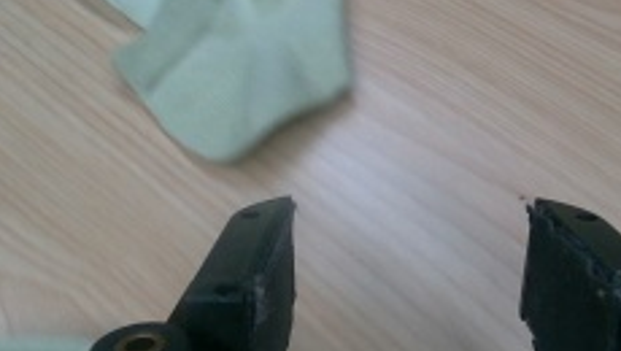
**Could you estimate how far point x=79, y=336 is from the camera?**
roughly 17 cm

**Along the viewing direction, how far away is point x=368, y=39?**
roughly 22 cm

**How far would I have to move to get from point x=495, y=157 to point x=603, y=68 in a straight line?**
roughly 6 cm

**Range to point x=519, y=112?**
roughly 20 cm

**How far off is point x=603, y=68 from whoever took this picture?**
roughly 21 cm

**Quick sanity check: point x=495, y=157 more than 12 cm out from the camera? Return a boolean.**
true

